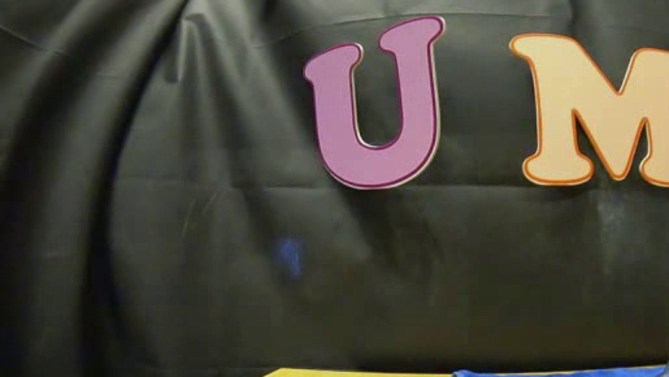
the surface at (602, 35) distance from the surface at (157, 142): 83 centimetres
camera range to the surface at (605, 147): 57 centimetres
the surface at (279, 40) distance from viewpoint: 82 centimetres
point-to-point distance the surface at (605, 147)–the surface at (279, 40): 66 centimetres
